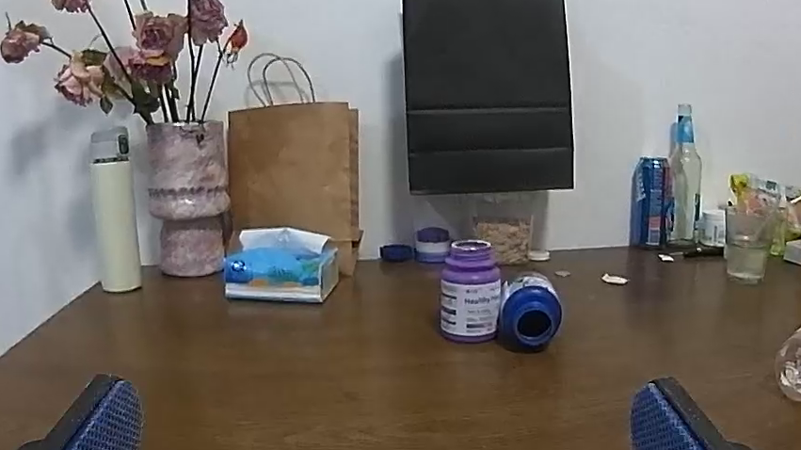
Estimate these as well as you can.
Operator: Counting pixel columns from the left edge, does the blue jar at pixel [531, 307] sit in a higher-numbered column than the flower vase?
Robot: yes
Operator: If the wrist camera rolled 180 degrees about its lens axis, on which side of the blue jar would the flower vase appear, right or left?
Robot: right
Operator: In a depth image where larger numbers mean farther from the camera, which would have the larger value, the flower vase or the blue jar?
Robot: the flower vase
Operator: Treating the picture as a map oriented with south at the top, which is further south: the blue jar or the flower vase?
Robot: the flower vase
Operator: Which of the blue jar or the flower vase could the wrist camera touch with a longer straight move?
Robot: the flower vase
